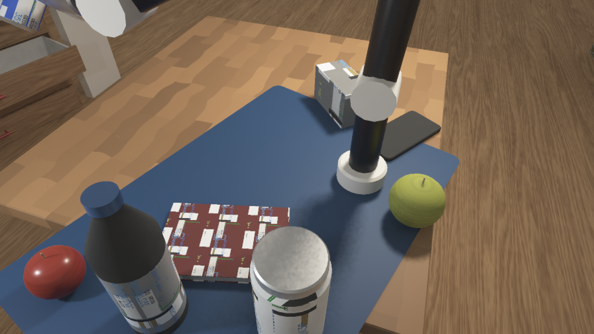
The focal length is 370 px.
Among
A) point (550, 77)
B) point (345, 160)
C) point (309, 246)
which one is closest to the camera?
point (309, 246)

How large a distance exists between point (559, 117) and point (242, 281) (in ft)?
6.521

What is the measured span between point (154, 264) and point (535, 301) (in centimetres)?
122.1

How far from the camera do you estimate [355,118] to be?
537 millimetres

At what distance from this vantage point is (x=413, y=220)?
51.3 centimetres

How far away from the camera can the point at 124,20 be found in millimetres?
397

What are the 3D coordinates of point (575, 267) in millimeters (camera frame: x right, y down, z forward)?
(923, 333, 1235)

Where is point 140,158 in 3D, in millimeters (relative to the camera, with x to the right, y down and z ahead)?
(-275, -16, 654)

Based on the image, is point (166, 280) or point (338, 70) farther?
point (338, 70)

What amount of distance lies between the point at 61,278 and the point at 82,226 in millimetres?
124

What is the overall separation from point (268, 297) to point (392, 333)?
0.629ft

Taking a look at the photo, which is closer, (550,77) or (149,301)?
(149,301)

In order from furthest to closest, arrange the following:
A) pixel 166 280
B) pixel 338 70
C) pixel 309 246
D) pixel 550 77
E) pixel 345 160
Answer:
1. pixel 550 77
2. pixel 338 70
3. pixel 345 160
4. pixel 166 280
5. pixel 309 246

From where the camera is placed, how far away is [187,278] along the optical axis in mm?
480

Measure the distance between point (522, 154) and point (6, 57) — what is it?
2.244 m

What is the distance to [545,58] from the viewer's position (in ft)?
7.596

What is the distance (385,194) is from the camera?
598 millimetres

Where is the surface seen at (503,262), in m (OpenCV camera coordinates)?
(0.691, 0.318, 1.246)

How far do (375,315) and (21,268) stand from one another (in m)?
0.464

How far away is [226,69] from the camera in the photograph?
2.898 ft

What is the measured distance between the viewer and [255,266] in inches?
13.26

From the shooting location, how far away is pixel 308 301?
33.3 centimetres

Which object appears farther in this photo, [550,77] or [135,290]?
[550,77]
